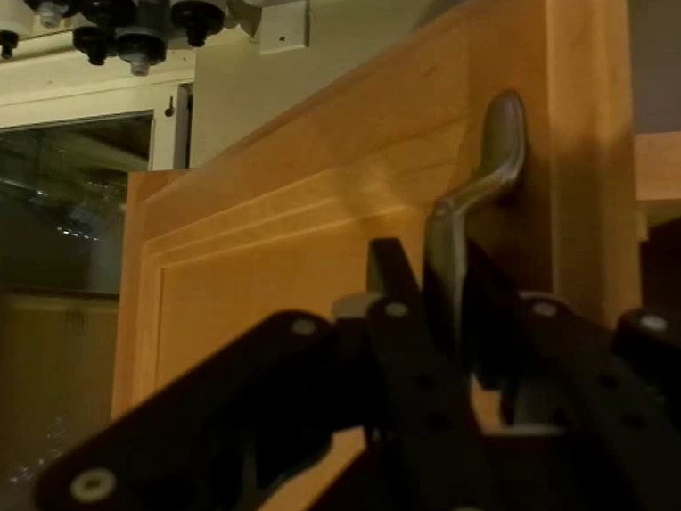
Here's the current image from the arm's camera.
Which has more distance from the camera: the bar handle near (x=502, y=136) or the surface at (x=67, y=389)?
The surface at (x=67, y=389).

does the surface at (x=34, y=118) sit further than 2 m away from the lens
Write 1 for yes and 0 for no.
0

